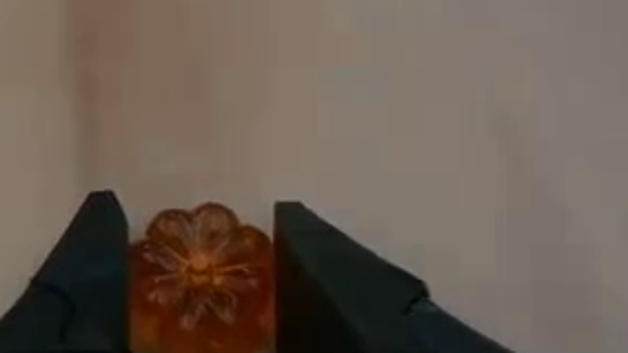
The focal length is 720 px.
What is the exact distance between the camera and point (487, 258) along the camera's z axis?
115mm

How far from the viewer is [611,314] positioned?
114 millimetres

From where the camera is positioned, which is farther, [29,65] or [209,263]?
[29,65]

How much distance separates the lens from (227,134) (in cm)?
12.0

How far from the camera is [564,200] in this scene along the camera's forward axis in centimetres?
12.1

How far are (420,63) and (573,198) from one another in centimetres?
3.2

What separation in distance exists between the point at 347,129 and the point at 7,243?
5.8 cm

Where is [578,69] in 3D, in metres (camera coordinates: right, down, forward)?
(0.044, -0.018, 0.131)

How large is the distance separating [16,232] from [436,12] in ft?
0.271

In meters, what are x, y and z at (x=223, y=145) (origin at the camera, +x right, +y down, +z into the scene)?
(-0.015, -0.005, 0.119)

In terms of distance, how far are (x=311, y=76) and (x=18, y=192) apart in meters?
0.053

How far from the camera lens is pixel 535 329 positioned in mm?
112

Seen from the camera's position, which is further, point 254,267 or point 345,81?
point 345,81

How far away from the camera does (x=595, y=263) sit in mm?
117

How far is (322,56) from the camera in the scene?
128mm

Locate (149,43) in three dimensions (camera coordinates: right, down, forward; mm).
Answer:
(-30, -24, 126)

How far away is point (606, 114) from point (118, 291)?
3.52 inches

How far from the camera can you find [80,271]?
0.252 feet

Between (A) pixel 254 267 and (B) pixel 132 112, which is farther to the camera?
(B) pixel 132 112

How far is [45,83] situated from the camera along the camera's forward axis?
12.1cm
